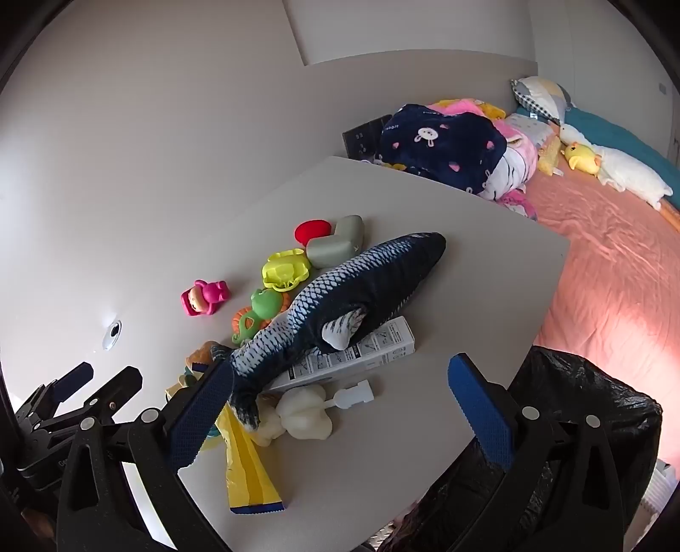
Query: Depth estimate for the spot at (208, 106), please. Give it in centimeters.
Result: 30.8 cm
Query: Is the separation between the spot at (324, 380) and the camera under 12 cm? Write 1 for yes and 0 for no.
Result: 0
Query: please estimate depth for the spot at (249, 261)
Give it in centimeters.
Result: 34.6 cm
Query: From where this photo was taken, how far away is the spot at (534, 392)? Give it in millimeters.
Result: 280 mm
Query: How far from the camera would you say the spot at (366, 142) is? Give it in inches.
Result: 21.8 in
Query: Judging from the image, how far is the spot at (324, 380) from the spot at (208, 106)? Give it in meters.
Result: 0.433 m
